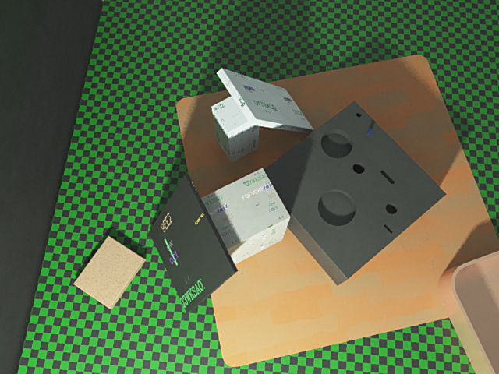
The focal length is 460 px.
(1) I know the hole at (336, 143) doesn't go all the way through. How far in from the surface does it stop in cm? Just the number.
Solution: 1.4
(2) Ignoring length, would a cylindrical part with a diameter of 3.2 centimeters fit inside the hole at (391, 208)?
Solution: No.
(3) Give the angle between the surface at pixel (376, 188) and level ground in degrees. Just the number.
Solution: 0
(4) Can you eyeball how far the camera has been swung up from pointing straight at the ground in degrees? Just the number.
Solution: 19
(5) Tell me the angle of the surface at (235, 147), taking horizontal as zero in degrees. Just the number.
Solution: 90
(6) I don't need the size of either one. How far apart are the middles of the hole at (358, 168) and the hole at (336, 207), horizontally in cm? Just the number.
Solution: 6.8
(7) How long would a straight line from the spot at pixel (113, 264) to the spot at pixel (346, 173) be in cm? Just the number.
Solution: 36.2
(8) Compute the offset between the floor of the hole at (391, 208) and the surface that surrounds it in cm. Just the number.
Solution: 1.5
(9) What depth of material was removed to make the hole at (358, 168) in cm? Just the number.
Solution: 3.2
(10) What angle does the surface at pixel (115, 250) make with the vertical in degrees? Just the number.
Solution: 90
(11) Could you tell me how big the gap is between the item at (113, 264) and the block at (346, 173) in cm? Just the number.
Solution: 19.8
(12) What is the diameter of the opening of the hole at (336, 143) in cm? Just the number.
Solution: 4.6
